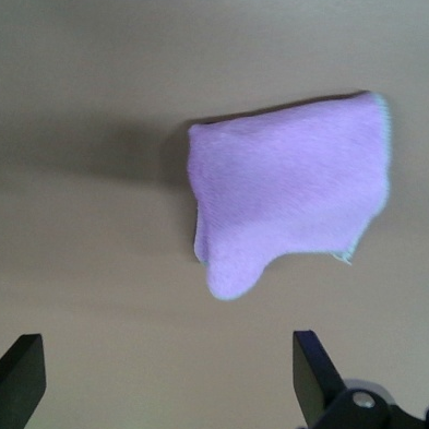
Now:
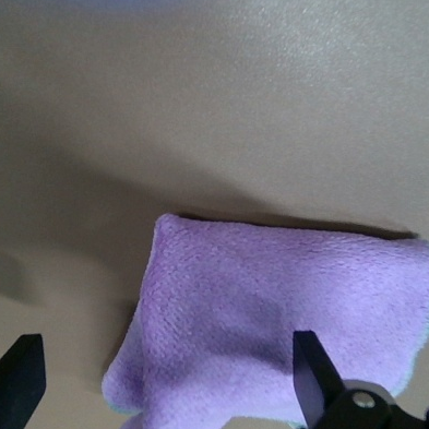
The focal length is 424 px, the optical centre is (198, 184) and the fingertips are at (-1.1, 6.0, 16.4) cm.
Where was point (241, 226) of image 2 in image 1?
[239, 118]
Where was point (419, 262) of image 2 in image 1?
[365, 106]
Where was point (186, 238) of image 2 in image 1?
[203, 134]
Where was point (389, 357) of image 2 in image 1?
[364, 175]
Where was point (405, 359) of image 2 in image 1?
[378, 174]
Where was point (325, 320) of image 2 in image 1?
[308, 159]
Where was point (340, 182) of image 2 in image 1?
[299, 72]
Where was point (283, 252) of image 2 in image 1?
[268, 125]
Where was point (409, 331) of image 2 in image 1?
[373, 154]
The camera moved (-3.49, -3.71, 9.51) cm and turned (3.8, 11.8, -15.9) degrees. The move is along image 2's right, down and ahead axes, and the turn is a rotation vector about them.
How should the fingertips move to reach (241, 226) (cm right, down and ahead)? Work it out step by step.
Match in image 1: (239, 118)
Lens distortion: small
Corrected for the turn = (239, 118) rotated by (-3.8, -11.8, 15.9) degrees = (165, 148)
Disparity in y = 148 - 226 = -78 px
Pixels from centre = 148 - 184 = -36 px
Depth = (focal length × move down - pixels from centre × move ahead) / disparity = (424 × (-3.71) - (-36) × 9.51) / (-78) = (-1573.04 - (-342.36)) / (-78) = -1230.68 / (-78) = 15.8 cm
Right of the camera = (x - centre x) × depth / focal length = (241 - 198) × 15.8 / 424 = 1.6 cm
Down from the camera = (y - centre y) × depth / focal length = (226 - 184) × 15.8 / 424 = 1.6 cm
Offset = (right, down, depth) - fingertips = (1.6, 1.6, 15.8) - (-1.1, 6.0, 16.4) = (2.7, -4.4, -0.6) cm
Between the fingers? no
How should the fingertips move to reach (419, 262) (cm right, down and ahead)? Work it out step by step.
Match in image 1: (365, 106)
Lens distortion: small
Corrected for the turn = (365, 106) rotated by (-3.8, -11.8, 15.9) degrees = (281, 172)
Disparity in x = 281 - 419 = -138 px
Pixels from centre = 281 - 198 = 83 px
Depth = (focal length × move right - pixels from centre × move ahead) / disparity = (424 × (-3.49) - 83 × 9.51) / (-138) = (-1479.76 - 789.33) / (-138) = -2269.09 / (-138) = 16.4 cm
Right of the camera ≈ 8.7 cm
Down from the camera ≈ 3.1 cm
Offset = (right, down, depth) - fingertips = (8.7, 3.1, 16.4) - (-1.1, 6.0, 16.4) = (9.8, -2.9, 0.0) cm
Between the fingers? no
